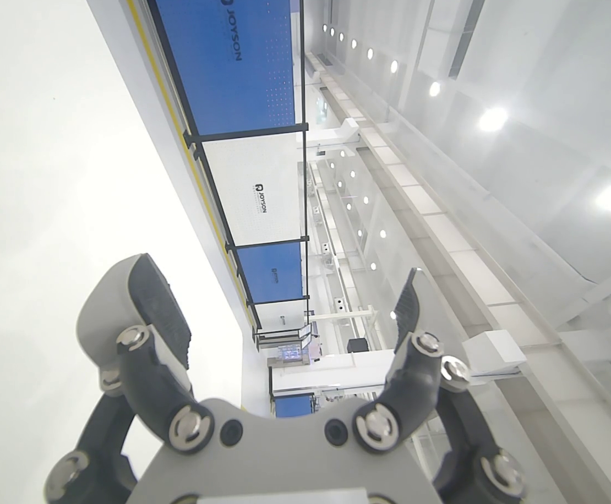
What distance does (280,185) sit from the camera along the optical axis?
99.02 inches

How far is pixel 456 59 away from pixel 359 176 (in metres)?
3.151

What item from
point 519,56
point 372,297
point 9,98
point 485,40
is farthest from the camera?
point 372,297

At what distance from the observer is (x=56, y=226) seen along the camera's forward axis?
21.2cm

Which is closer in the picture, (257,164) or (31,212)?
(31,212)

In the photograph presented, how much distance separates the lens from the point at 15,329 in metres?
0.167

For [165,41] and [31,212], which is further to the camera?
[165,41]

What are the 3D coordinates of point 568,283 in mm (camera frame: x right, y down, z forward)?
(3580, 419, 3622)

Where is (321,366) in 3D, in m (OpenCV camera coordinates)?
(0.296, 2.270, 4.929)

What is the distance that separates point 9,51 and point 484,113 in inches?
225.50

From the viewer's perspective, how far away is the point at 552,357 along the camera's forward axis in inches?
146.33

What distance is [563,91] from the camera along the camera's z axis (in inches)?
131.61

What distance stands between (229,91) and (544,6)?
4.475 metres

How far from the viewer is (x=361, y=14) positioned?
23.435 feet

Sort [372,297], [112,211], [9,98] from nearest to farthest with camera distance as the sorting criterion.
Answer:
1. [9,98]
2. [112,211]
3. [372,297]

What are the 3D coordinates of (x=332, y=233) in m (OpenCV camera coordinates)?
(0.809, -0.583, 7.795)

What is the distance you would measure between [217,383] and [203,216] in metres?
2.029

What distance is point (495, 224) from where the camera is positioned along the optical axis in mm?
4488

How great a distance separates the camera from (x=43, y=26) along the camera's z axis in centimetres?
21.3

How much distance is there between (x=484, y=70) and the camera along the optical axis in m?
4.313

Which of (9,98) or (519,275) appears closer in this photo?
(9,98)

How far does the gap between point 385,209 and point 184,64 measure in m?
5.579

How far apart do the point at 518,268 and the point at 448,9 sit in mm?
4795
